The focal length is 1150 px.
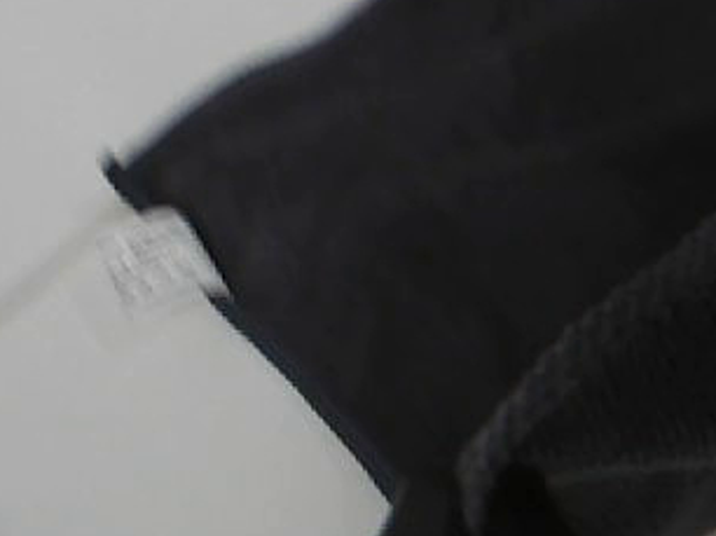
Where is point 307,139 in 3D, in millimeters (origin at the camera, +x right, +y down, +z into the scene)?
(-15, -38, 342)

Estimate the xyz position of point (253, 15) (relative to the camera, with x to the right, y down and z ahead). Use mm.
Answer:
(-33, -80, 368)

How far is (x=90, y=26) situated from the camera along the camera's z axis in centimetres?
39.0

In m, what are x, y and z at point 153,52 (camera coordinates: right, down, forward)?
(-0.065, -0.069, 0.377)

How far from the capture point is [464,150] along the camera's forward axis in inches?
12.53

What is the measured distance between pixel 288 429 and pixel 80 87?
141mm

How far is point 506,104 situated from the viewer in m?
0.32

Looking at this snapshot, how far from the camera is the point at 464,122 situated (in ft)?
1.05

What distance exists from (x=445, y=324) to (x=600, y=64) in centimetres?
8.2

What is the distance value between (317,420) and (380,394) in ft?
0.06

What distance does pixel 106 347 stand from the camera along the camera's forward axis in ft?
1.13

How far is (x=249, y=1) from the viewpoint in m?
0.37

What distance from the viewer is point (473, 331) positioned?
30.0 centimetres

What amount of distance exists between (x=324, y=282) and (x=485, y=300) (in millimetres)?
47

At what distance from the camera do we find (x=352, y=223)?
1.062 feet

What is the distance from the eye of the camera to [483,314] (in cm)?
30.1

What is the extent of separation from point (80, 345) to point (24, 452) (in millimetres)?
34

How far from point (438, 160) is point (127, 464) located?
121 mm
